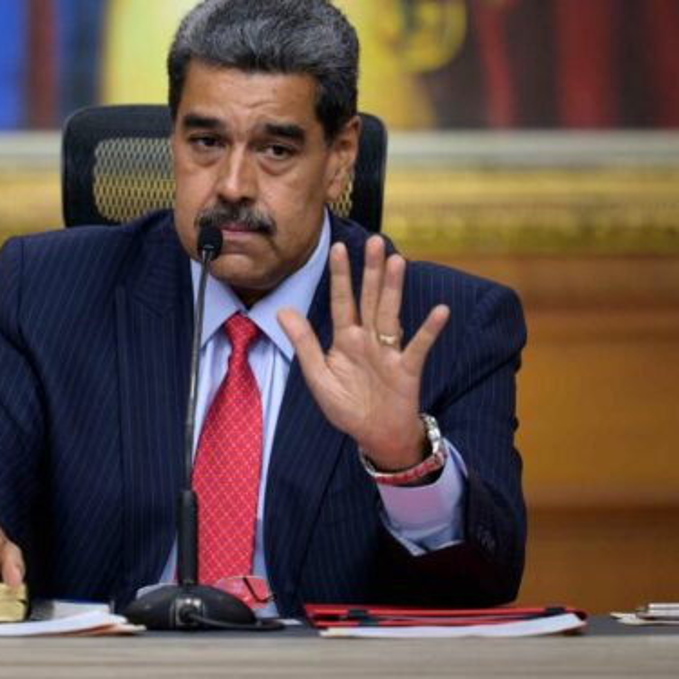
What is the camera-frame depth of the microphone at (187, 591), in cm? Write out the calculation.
Edge pixels: (202, 223), (266, 631)
Real span across the line of sight ≈ 30.8 cm
Apparent span = √((266 − 202)² + (631 − 223)²) = 413 px
Focal length ≈ 8620 px
Distance = focal length × real span / apparent span = 8620 × 30.8 / 413 = 642.8 cm
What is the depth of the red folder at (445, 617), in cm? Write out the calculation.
Edge pixels: (305, 615), (586, 615)
Real span across the line of sight ≈ 21.0 cm
Apparent span = 586 − 305 = 281 px
Distance = focal length × real span / apparent span = 8620 × 21.0 / 281 = 644.2 cm
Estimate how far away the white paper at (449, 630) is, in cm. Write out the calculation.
Edge pixels: (325, 637), (586, 622)
Real span across the line of sight ≈ 19.3 cm
Apparent span = √((586 − 325)² + (637 − 622)²) = 261 px
Distance = focal length × real span / apparent span = 8620 × 19.3 / 261 = 637.4 cm
